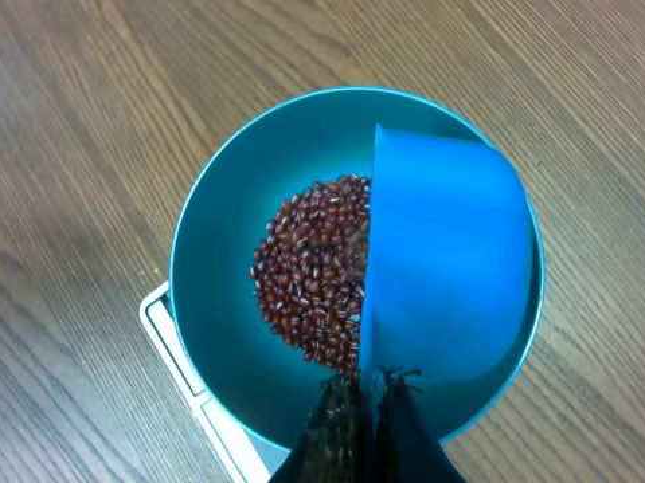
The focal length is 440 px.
(1) Under 0.095 metres from my fingertips to the bowl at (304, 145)? (yes/no)
Solution: No.
(2) Under 0.09 metres from my fingertips to the scale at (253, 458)? (yes/no)
Solution: No.
